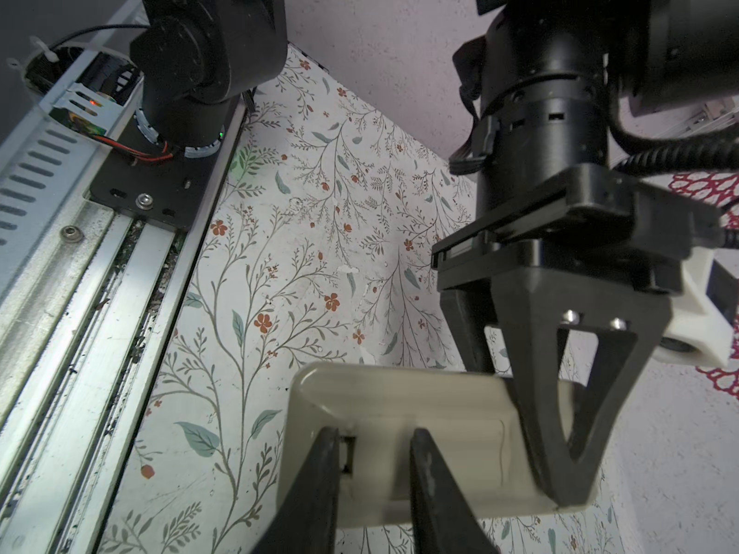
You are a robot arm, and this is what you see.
Input: Given pixel 247,100 and pixel 457,280, return the one farther from the camera.
Output: Pixel 247,100
Input: Estimate the distance from the camera to pixel 281,380.
Output: About 10.9 inches
Input: nearer the camera? pixel 657,231 or pixel 12,69
Output: Pixel 657,231
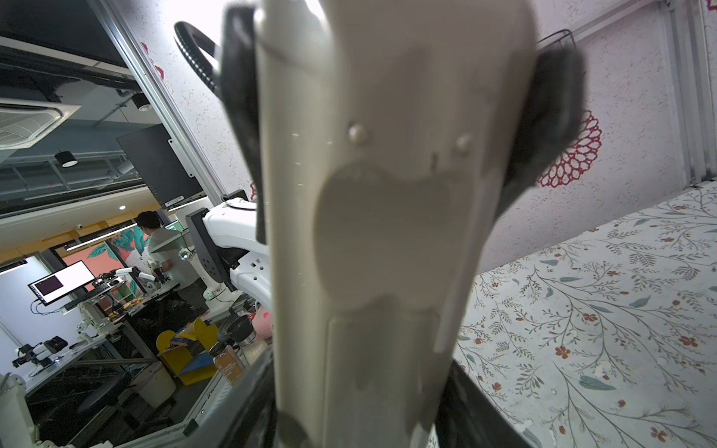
Input: Given pixel 298,434 and pixel 145,67, return the one farther from the camera.
Output: Pixel 145,67
Input: Estimate the distance from the camera to pixel 650,17.
Output: About 19.6 inches
Input: nearer the camera? pixel 602,421 or pixel 281,393
Output: Pixel 281,393
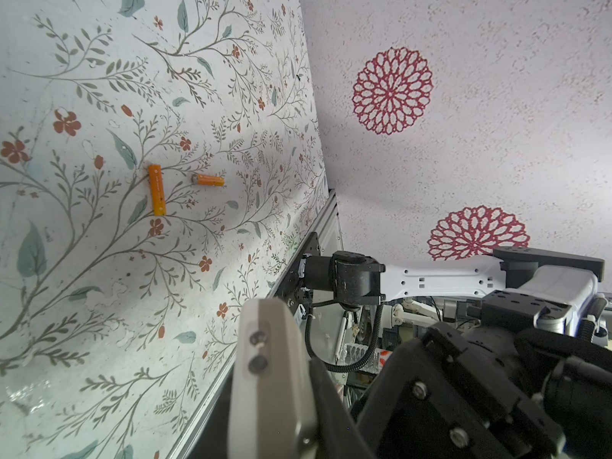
Input: Given pixel 372,435 and pixel 340,48, return the one farther from the camera.
Output: Pixel 340,48
Input: Estimate the distance from the camera to pixel 46,107.
Output: About 5.8 inches
Input: nearer the camera? pixel 290,210 or pixel 223,205
Output: Pixel 223,205
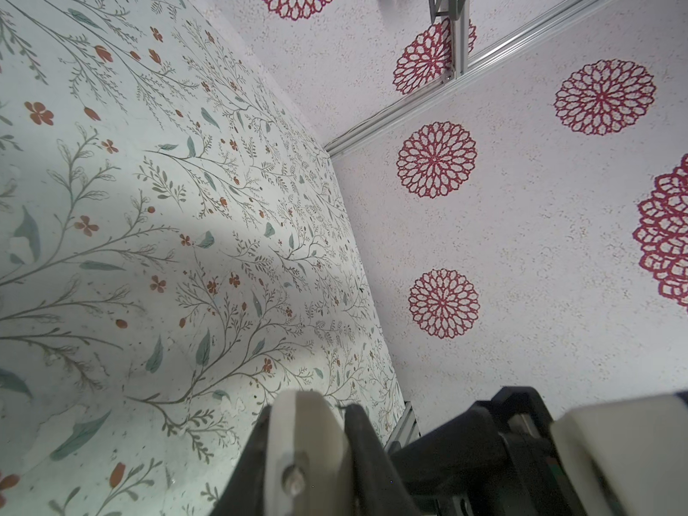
Input: Given pixel 488,156 and pixel 35,102, return the one farther from the camera.
Output: Pixel 488,156
Input: Estimate the distance from the camera to pixel 333,483.
Output: About 2.5 inches
Input: nearer the camera? pixel 23,468 or pixel 548,113
Output: Pixel 23,468
